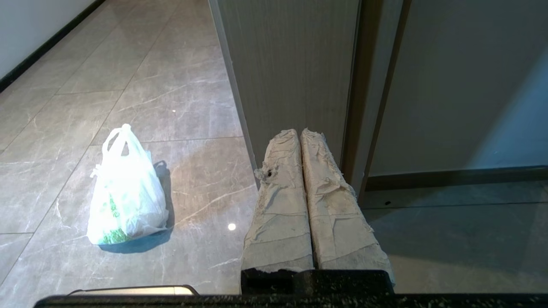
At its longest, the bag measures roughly 355 mm.
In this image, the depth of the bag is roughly 774 mm.
